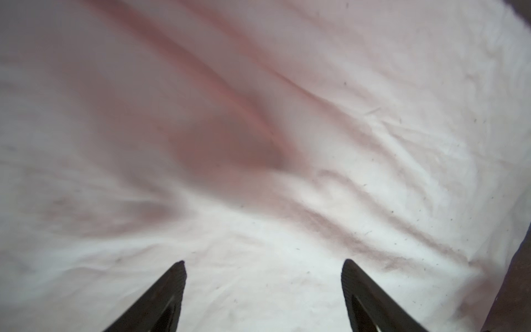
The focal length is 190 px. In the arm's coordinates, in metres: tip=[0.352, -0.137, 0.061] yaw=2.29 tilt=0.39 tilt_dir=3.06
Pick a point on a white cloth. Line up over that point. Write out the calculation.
White cloth: pixel (262, 141)
Where the gripper would land: (242, 222)
Offset right in the image ≈ 0.016 m
Offset up in the image ≈ 0.058 m
Image right, in the arm's axes = (cos(yaw), sin(yaw)) = (cos(2.29), sin(2.29)) = (-0.659, 0.752)
Image up, in the arm's axes = (-sin(yaw), cos(yaw)) = (-0.752, -0.659)
Move = offset right × image right + offset up × image up = 0.016 × (-0.659, 0.752) + 0.058 × (-0.752, -0.659) = (-0.054, -0.026) m
Goal = tip + move = (0.352, -0.137) + (-0.054, -0.026) = (0.298, -0.163) m
Distance to move = √((-0.054)² + (-0.026)²) = 0.060 m
Lined up before the move (within 0.02 m)? 0.060 ≥ 0.02, so no
